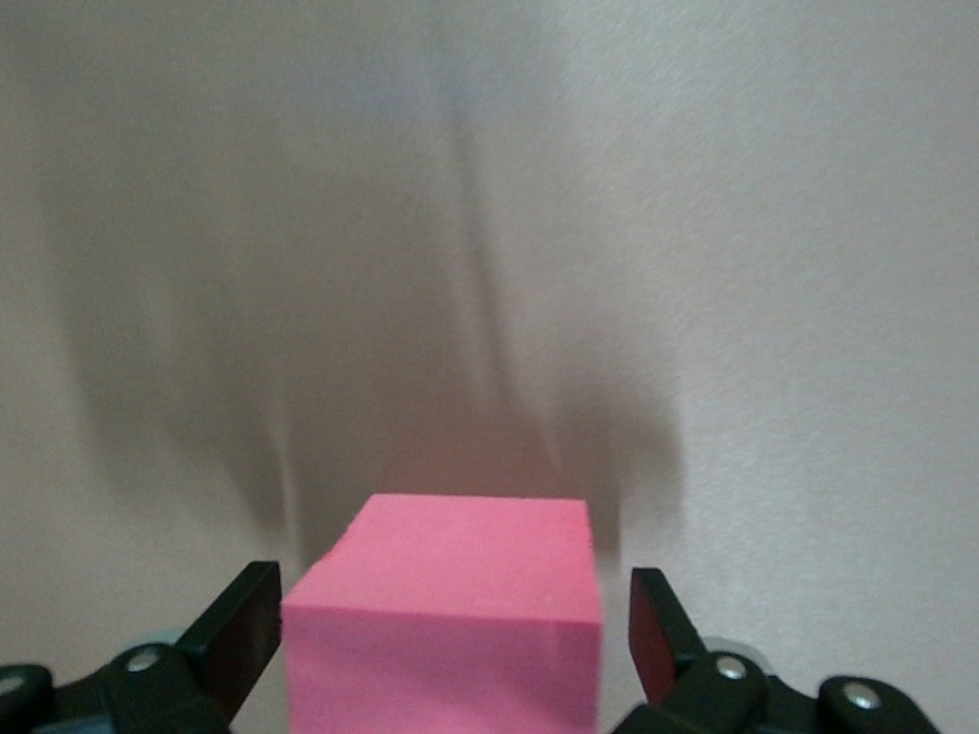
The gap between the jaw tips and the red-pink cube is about 0.06 m.
